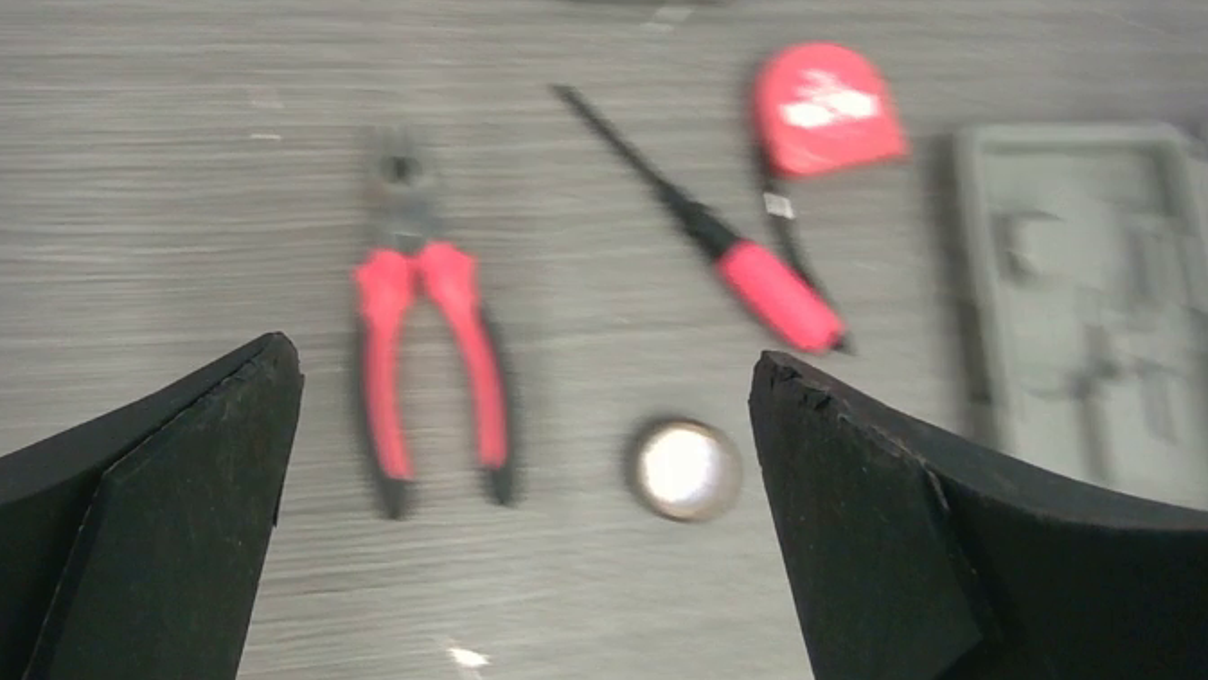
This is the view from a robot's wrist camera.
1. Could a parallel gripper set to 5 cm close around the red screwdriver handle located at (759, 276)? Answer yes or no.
Yes
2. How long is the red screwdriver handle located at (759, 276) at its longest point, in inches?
Approximately 2.4 in.
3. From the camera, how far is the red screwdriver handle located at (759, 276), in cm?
Estimated at 32.7 cm.
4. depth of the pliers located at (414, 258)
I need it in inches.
It's 12.4 in away.
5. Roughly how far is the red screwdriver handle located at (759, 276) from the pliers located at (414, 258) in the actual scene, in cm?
That's roughly 14.4 cm.
